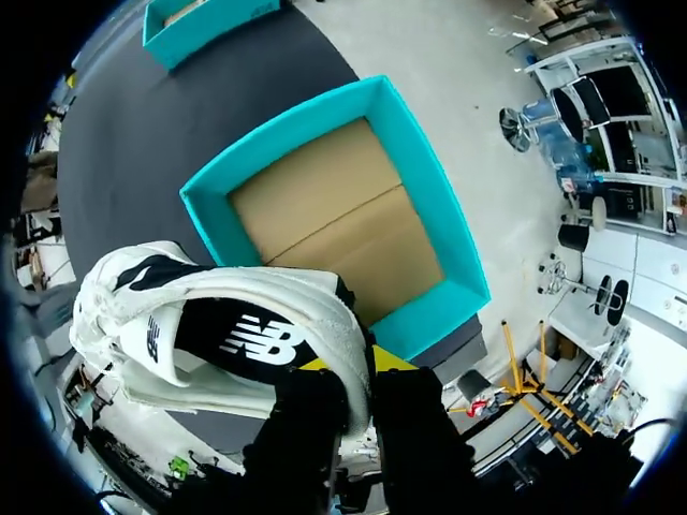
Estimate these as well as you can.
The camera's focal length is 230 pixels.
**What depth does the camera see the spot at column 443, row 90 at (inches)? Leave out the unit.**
42.3

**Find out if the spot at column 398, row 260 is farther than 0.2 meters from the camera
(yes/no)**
Yes

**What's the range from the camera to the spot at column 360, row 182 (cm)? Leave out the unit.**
36.8

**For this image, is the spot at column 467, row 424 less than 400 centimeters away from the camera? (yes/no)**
Yes

